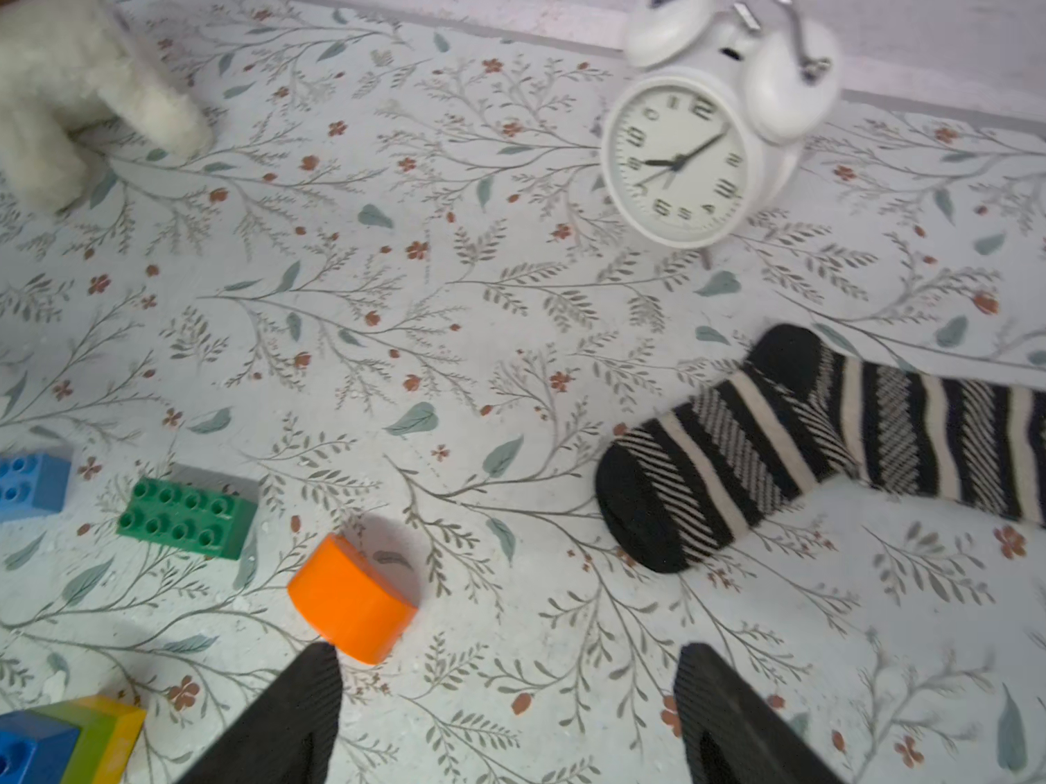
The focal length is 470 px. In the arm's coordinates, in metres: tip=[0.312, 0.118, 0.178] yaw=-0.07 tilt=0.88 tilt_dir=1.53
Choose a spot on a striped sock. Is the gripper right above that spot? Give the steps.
Striped sock: at (1013, 452)
Where the gripper would land: (519, 645)
Offset right in the image ≈ 0.290 m
Offset up in the image ≈ 0.097 m
Image right, in the arm's axes = (cos(yaw), sin(yaw)) = (cos(-0.07), sin(-0.07)) = (0.998, -0.070)
Image up, in the arm's axes = (-sin(yaw), cos(yaw)) = (0.070, 0.998)
Move = offset right * image right + offset up * image up = 0.290 * (0.998, -0.070) + 0.097 * (0.070, 0.998) = (0.296, 0.077) m
New position = tip + move = (0.312, 0.118) + (0.296, 0.077) = (0.608, 0.195) m
Length of the move = sqrt(0.296^2 + 0.077^2) = 0.306 m
Lined up (within 0.02 m)? 0.306 >= 0.02, so no
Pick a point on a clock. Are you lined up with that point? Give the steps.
Clock: at (708, 125)
Where the gripper would land: (519, 645)
Offset right in the image ≈ 0.108 m
Offset up in the image ≈ 0.248 m
Image right, in the arm's axes = (cos(yaw), sin(yaw)) = (cos(-0.07), sin(-0.07)) = (0.998, -0.070)
Image up, in the arm's axes = (-sin(yaw), cos(yaw)) = (0.070, 0.998)
Move = offset right * image right + offset up * image up = 0.108 * (0.998, -0.070) + 0.248 * (0.070, 0.998) = (0.125, 0.240) m
New position = tip + move = (0.312, 0.118) + (0.125, 0.240) = (0.437, 0.358) m
Length of the move = sqrt(0.125^2 + 0.240^2) = 0.271 m
Lined up (within 0.02 m)? 0.271 >= 0.02, so no
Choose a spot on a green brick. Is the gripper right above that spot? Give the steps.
Green brick: at (200, 521)
Where the gripper would land: (519, 645)
Offset right in the image ≈ -0.178 m
Offset up in the image ≈ 0.057 m
Image right, in the arm's axes = (cos(yaw), sin(yaw)) = (cos(-0.07), sin(-0.07)) = (0.998, -0.070)
Image up, in the arm's axes = (-sin(yaw), cos(yaw)) = (0.070, 0.998)
Move = offset right * image right + offset up * image up = -0.178 * (0.998, -0.070) + 0.057 * (0.070, 0.998) = (-0.174, 0.069) m
New position = tip + move = (0.312, 0.118) + (-0.174, 0.069) = (0.138, 0.187) m
Length of the move = sqrt((-0.174)^2 + 0.069^2) = 0.187 m
Lined up (within 0.02 m)? 0.187 >= 0.02, so no
